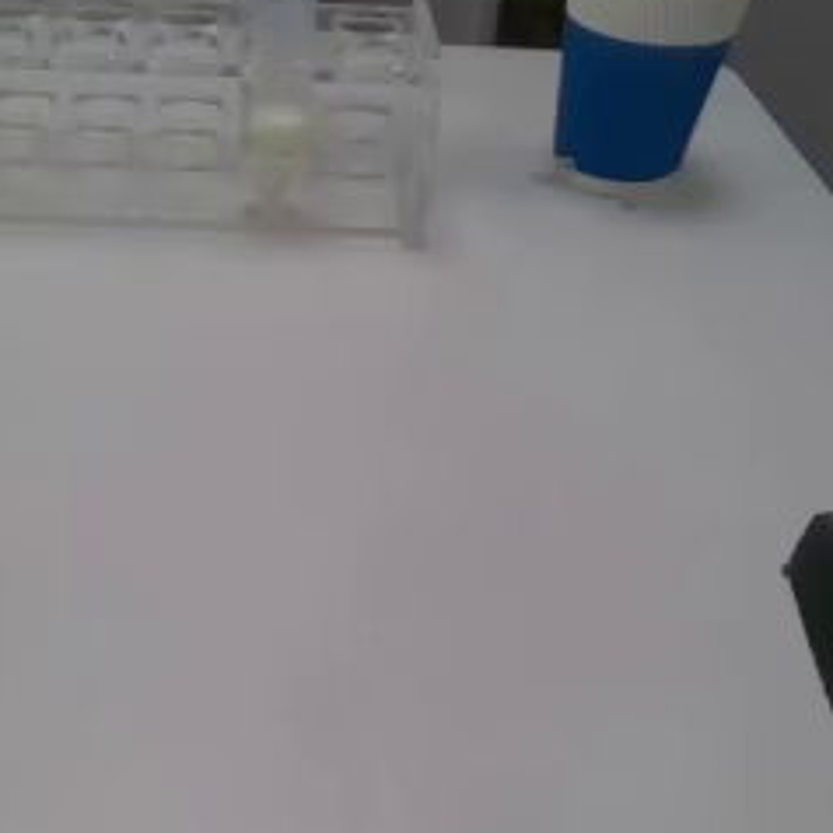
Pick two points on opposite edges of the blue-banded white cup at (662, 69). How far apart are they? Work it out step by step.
Physical span ≈ 6.2 cm
Opposite edges: (566, 62), (716, 74)
Span in the image = sqrt((716 - 566)^2 + (74 - 62)^2) = 150 px
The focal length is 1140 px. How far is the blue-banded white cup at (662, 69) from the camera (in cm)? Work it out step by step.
Distance from the camera = focal length * physical span / span in the image = 1140 * 6.2 / 150 = 47.1 cm
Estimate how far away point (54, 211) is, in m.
0.47
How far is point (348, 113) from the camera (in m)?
0.47
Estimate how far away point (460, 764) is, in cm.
28.2
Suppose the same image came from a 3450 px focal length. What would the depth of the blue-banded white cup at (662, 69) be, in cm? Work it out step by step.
Distance from the camera = focal length * physical span / span in the image = 3450 * 6.2 / 150 = 142.6 cm
